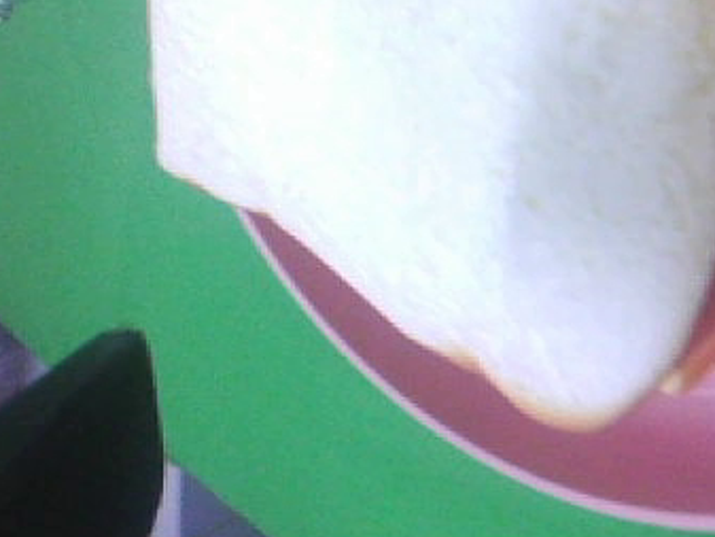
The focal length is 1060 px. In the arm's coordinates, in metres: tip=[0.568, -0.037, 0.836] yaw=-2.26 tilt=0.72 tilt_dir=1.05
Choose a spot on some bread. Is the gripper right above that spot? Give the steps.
Bread: pixel (482, 13)
Spot straight below the gripper: (655, 253)
Offset right in the picture ~ -0.031 m
Offset up in the picture ~ 0.027 m
Picture right, in the arm's axes = (cos(yaw), sin(yaw)) = (cos(-2.26), sin(-2.26)) = (-0.636, -0.772)
Picture up, in the arm's axes = (-sin(yaw), cos(yaw)) = (0.772, -0.636)
Move = offset right * picture right + offset up * picture up = -0.031 * (-0.636, -0.772) + 0.027 * (0.772, -0.636) = (0.041, 0.007) m
New position = tip + move = (0.568, -0.037) + (0.041, 0.007) = (0.609, -0.030) m
Distance to move = sqrt(0.041**2 + 0.007**2) = 0.042 m
Lined up (within 0.02 m)? 0.042 >= 0.02, so no
